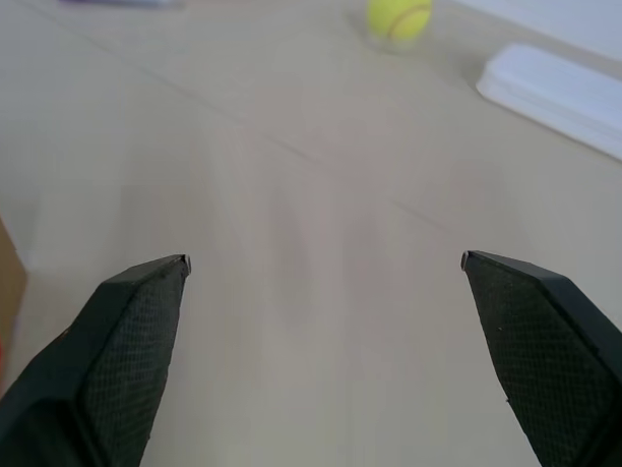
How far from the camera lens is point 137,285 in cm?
7.5

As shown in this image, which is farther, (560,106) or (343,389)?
(560,106)

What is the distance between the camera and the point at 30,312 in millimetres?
189

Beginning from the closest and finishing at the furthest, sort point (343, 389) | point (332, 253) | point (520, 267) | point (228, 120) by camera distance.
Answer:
point (520, 267)
point (343, 389)
point (332, 253)
point (228, 120)

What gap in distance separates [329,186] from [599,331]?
21.1 centimetres

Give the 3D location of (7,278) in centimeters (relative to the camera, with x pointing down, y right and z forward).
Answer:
(2.0, -13.7, 18.0)

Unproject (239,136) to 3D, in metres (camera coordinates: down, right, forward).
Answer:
(-0.070, -0.052, 0.292)

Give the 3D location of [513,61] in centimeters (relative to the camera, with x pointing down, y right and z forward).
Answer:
(-15.7, 18.5, 36.6)

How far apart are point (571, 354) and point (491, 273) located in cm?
2.9

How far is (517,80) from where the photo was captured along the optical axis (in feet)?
1.181

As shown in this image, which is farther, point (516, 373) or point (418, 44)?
point (418, 44)

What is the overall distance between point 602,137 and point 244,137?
29.8 cm

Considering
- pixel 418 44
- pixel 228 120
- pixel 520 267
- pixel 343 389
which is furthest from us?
pixel 418 44

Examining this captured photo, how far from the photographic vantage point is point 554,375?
0.223 ft

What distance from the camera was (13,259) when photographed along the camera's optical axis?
18.6 centimetres

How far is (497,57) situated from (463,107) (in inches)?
2.86

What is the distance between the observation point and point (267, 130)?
0.300 m

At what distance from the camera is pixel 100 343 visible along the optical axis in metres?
0.061

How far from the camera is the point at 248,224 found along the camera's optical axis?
23.7cm

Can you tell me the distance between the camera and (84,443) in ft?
0.185

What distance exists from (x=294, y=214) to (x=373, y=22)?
0.895 ft

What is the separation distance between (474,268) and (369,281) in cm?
11.9
